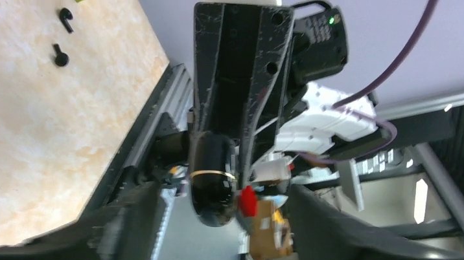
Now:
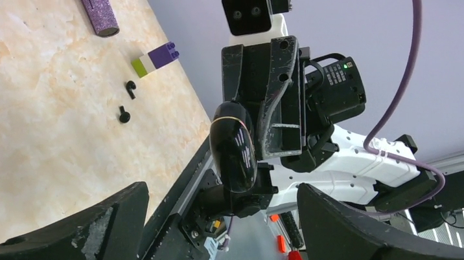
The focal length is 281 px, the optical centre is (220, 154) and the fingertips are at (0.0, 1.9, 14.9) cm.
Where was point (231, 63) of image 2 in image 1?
[206, 29]
